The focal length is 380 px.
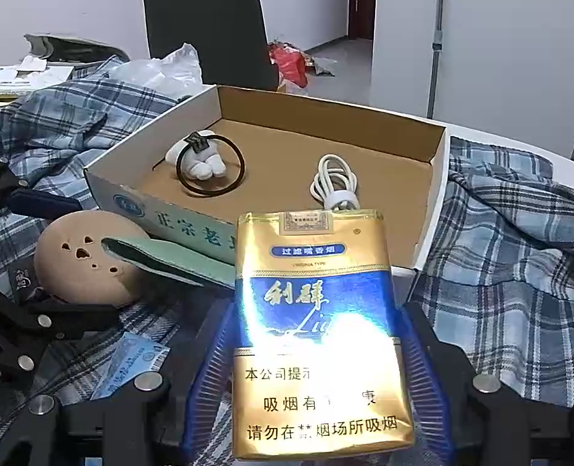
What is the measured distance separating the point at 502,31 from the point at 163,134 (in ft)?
3.856

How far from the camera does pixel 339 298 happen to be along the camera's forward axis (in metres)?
0.117

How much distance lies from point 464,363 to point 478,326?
12.7 centimetres

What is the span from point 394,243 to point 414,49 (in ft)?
3.910

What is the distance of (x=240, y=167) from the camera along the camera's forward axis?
305 mm

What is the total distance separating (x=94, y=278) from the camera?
0.195 m

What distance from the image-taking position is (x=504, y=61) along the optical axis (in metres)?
1.012

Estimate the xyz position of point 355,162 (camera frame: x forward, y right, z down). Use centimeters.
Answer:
(32.0, 5.9, -6.1)

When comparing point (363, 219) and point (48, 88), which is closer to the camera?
point (363, 219)

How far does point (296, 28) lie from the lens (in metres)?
2.909

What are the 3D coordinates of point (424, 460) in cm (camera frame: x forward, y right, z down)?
(13.6, 5.8, 10.1)

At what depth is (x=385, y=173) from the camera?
12.08 inches

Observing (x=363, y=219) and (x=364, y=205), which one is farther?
(x=364, y=205)

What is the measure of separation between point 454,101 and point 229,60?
79.1 centimetres

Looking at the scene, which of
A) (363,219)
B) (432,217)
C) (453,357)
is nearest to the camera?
(453,357)

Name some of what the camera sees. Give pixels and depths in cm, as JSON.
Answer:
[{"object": "plaid shirt", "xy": [560, 245], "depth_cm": 20.9}, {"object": "black chair", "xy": [209, 29], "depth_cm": 97.2}]

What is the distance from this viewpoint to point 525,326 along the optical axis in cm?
17.7

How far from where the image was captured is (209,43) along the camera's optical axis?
3.282ft
